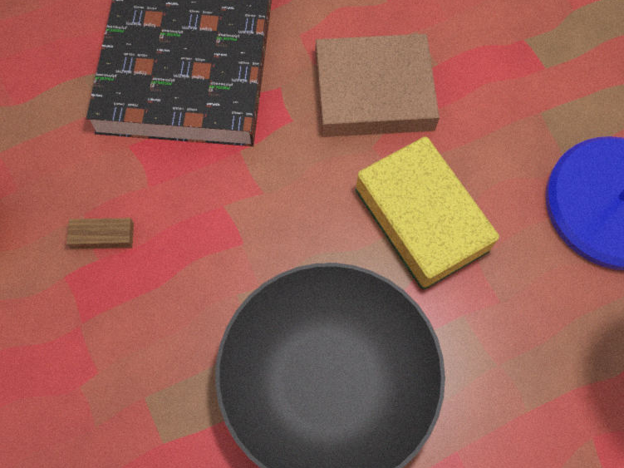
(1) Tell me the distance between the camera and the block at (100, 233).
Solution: 58.6 centimetres
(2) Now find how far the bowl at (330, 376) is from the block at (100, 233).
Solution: 21.9 centimetres
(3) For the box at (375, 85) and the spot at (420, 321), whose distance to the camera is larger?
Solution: the box at (375, 85)
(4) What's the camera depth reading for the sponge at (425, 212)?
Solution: 57.2 centimetres
